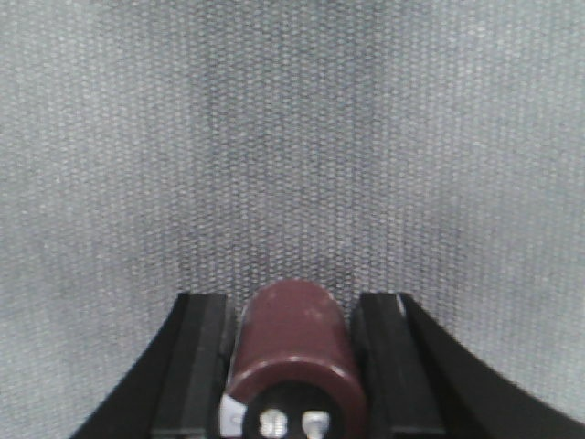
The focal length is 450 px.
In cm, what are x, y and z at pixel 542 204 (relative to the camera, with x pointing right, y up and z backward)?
(7.1, 0.0, -13.0)

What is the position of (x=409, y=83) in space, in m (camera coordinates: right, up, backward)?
(0.032, 0.034, -0.126)

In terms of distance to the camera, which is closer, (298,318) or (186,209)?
(298,318)

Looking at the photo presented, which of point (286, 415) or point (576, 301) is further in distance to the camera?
point (576, 301)

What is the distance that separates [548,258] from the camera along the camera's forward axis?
0.435 feet

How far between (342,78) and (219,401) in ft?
0.283

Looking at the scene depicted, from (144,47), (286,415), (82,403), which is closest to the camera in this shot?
(286,415)

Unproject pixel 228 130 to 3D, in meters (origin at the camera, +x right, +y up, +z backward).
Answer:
(-0.018, 0.021, -0.125)

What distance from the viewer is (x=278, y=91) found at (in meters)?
0.125

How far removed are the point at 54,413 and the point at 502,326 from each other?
140 mm

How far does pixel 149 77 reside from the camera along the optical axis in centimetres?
12.2

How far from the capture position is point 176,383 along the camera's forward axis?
79mm

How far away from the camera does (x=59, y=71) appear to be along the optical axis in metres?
0.123

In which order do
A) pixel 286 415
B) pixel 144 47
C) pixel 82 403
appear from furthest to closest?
pixel 82 403, pixel 144 47, pixel 286 415

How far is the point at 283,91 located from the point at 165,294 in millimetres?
68

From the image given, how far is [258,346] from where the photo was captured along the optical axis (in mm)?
91

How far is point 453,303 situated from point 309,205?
0.052m

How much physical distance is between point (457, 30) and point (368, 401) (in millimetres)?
97

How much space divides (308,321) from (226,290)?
4.2 cm

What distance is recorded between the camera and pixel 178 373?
81 mm

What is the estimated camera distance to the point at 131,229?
129 millimetres

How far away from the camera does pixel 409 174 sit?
0.427 feet
